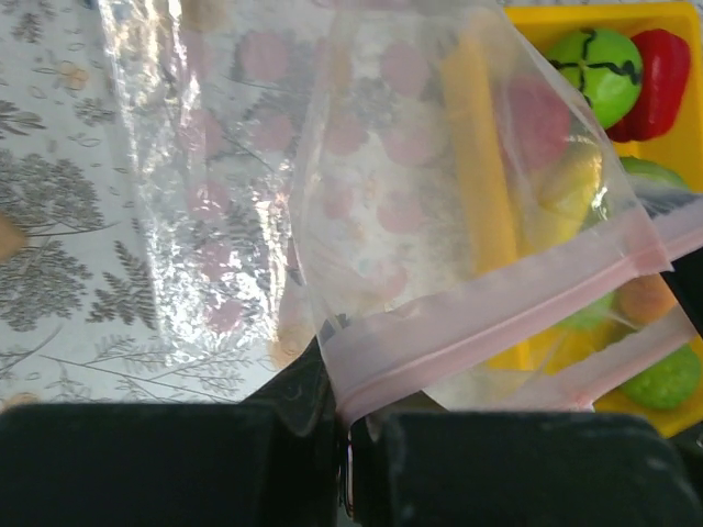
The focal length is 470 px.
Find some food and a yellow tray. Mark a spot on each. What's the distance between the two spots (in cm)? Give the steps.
Food: pixel (597, 55), depth ≈ 34.5 cm
Yellow tray: pixel (680, 150), depth ≈ 43.3 cm
Offset across the image ≈ 13.3 cm
Depth offset = 43.3 − 34.5 = 8.8 cm
Distance = √(offset across the image² + depth offset²) = √(13.3² + 8.8²) = 15.9 cm
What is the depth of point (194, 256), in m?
0.32
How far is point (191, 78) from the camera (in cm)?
31.1
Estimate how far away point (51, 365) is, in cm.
28.9
